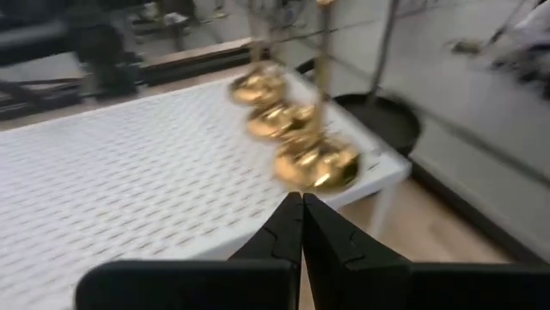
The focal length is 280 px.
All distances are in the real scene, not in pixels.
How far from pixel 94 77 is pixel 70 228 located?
1.780ft

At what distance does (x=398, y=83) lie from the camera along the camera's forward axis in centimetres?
236.5

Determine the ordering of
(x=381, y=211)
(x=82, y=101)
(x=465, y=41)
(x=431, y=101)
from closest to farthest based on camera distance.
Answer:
(x=381, y=211) → (x=82, y=101) → (x=431, y=101) → (x=465, y=41)

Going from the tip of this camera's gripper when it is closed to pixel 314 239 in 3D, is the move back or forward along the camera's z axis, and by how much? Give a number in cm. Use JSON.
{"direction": "back", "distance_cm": 3.2}

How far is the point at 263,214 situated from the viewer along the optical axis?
0.604 ft

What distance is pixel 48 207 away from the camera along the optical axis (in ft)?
0.64

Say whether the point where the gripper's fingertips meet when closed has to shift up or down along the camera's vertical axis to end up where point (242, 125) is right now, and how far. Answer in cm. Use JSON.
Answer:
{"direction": "up", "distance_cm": 4.7}

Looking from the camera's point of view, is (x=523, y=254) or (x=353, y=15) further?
(x=353, y=15)

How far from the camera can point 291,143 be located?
0.23 metres

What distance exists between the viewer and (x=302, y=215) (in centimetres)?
8.3

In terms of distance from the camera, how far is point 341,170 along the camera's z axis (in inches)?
7.93

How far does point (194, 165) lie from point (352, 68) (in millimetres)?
2614

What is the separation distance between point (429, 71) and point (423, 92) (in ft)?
1.38

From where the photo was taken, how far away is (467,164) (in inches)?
63.73

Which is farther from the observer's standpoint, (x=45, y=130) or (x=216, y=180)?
(x=45, y=130)

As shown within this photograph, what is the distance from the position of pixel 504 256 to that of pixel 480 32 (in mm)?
3788

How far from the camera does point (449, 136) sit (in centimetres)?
182.0

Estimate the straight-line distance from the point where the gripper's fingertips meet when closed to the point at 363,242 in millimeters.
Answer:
45

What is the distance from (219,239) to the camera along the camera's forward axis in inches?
6.75

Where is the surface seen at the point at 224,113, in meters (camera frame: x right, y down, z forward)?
(-0.050, -0.042, 0.278)

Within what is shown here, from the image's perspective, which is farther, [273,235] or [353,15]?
[353,15]

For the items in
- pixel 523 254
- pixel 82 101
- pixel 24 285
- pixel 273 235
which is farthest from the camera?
pixel 82 101

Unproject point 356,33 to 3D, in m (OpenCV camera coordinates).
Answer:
(0.946, -1.425, 3.236)

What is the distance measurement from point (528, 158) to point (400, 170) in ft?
6.61

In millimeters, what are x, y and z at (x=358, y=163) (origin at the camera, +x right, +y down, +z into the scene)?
(64, 6, 213)

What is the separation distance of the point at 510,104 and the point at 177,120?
8.539 feet

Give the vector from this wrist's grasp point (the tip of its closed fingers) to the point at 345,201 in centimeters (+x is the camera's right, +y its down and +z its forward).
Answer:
(4.0, 1.5, 9.1)
